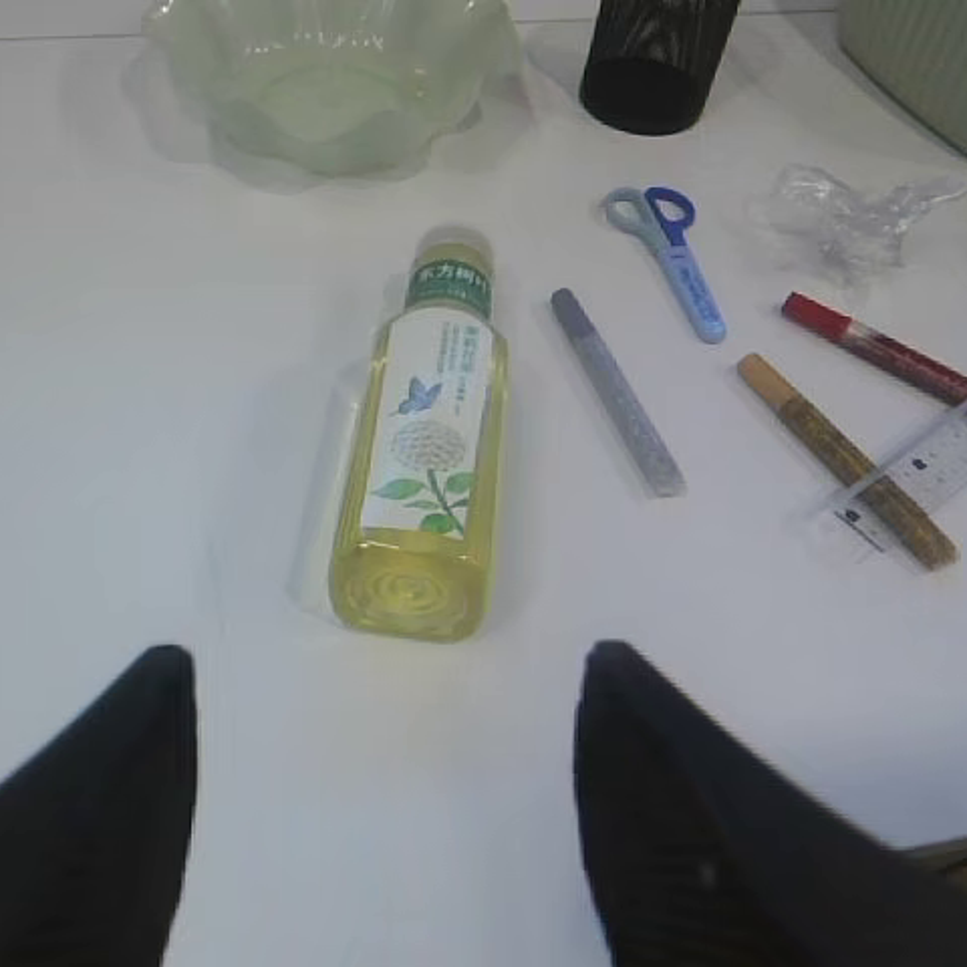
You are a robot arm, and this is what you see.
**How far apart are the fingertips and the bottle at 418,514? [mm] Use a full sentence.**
The straight-line distance between the gripper tips and the bottle at 418,514 is 236 mm.

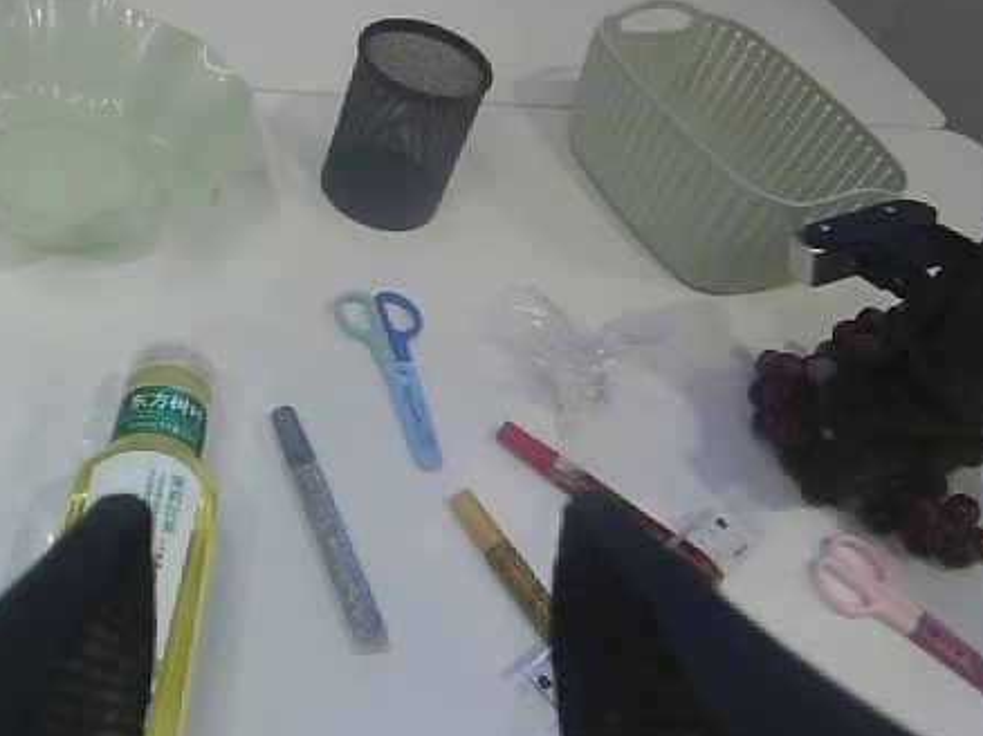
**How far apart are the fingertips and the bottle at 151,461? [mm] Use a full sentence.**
The straight-line distance between the gripper tips and the bottle at 151,461 is 339 mm.

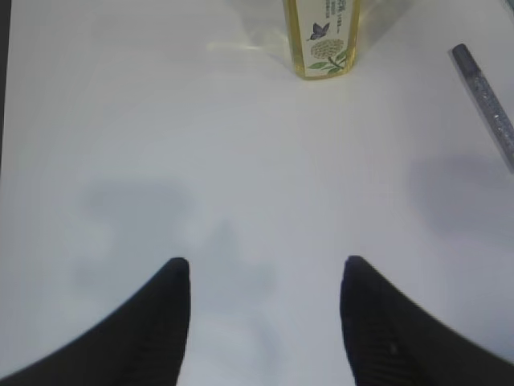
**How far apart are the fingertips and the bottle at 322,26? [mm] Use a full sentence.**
The straight-line distance between the gripper tips and the bottle at 322,26 is 263 mm.

